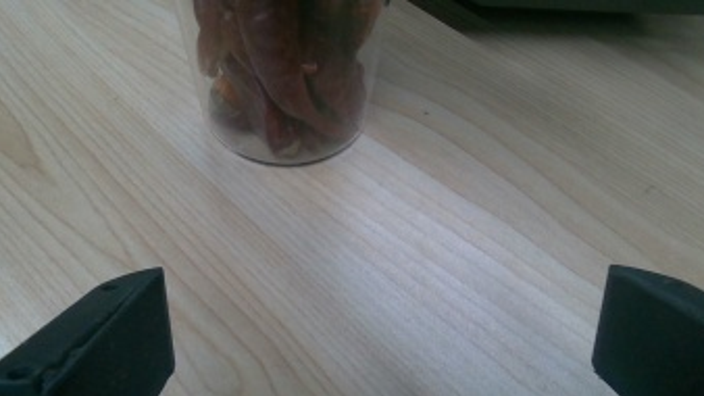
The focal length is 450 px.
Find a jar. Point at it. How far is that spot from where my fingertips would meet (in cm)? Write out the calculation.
Where the fingertips would meet: pixel (374, 276), depth: about 11.2 cm
Jar: pixel (282, 55), depth: about 12.3 cm
Forward = object depth - fingertip depth = 12.3 - 11.2 = 1.1 cm
Right of the fingertips: about -2.4 cm
Down from the fingertips: about -5.9 cm
Distance = sqrt(forward^2 + right^2 + down^2) = sqrt(1.1^2 + (-2.4)^2 + (-5.9)^2) = 6.5 cm
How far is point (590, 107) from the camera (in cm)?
18.8
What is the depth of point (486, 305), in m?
0.14
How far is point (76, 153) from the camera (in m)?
0.16
